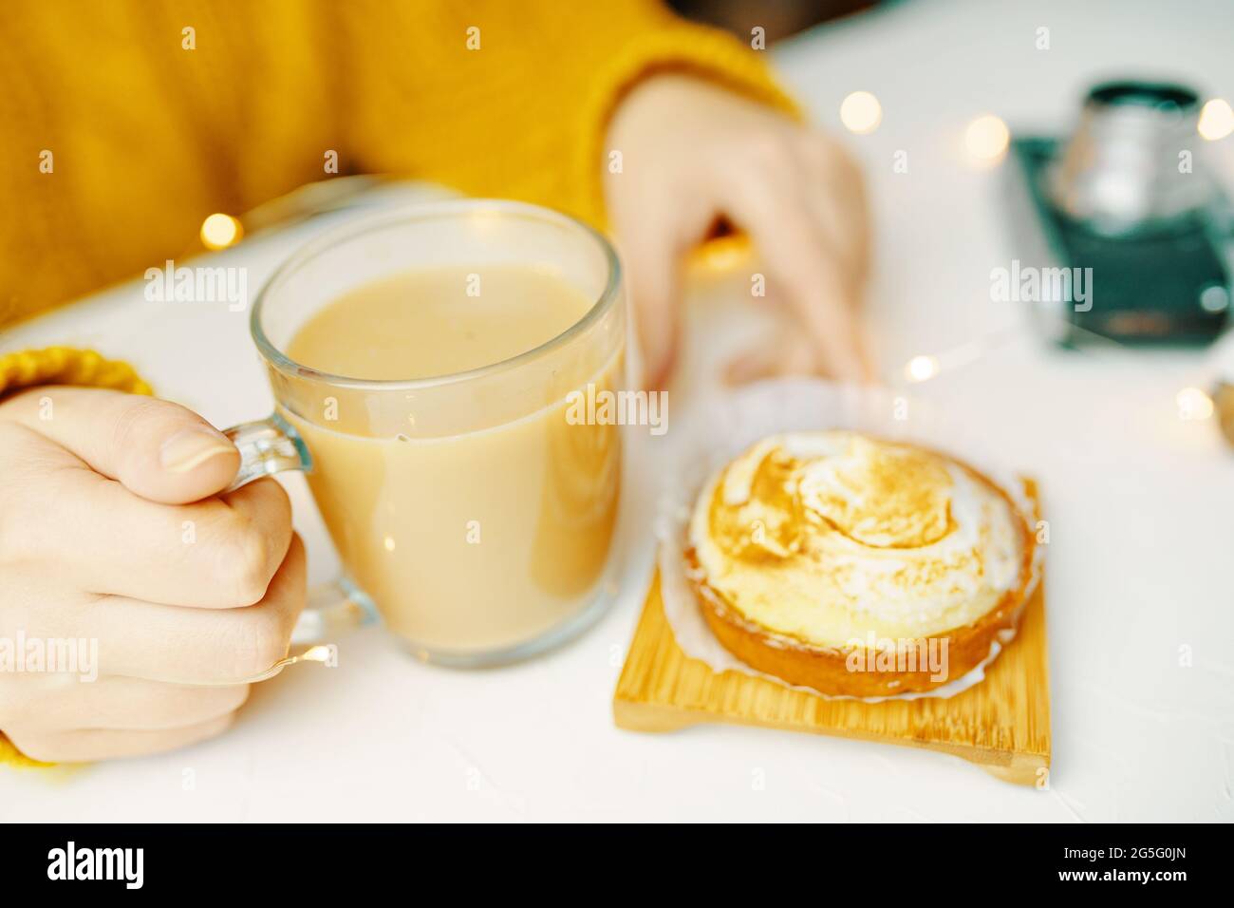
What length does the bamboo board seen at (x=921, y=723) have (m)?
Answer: 0.095 m.
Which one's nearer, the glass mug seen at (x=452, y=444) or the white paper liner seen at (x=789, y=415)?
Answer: The glass mug.
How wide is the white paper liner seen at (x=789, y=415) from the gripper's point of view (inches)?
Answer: 3.8 in.
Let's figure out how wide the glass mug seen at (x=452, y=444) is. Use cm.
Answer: 8.7 cm.
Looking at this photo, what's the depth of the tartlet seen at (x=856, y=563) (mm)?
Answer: 298 mm.
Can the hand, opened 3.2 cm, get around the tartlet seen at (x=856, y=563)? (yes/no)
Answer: No.
